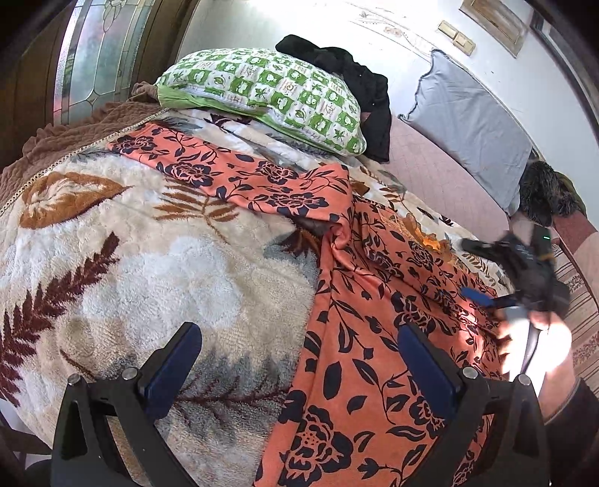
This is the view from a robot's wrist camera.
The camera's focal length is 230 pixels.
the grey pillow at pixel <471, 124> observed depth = 0.543 meters
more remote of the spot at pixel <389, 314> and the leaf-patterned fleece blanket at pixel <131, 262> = the spot at pixel <389, 314>
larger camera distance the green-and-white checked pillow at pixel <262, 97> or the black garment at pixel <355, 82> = the black garment
